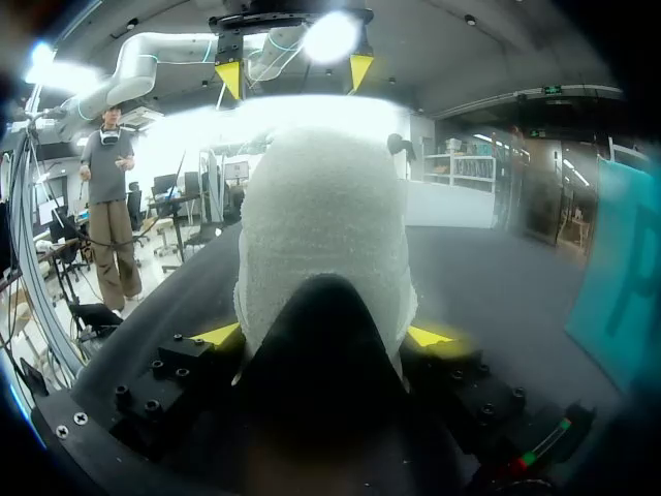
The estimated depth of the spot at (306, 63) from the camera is 3.01m.
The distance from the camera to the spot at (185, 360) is 0.06m.
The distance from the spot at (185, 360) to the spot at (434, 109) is 5.56m.
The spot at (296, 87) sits 3.59m from the camera.
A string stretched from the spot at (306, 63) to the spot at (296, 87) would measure 0.64m.
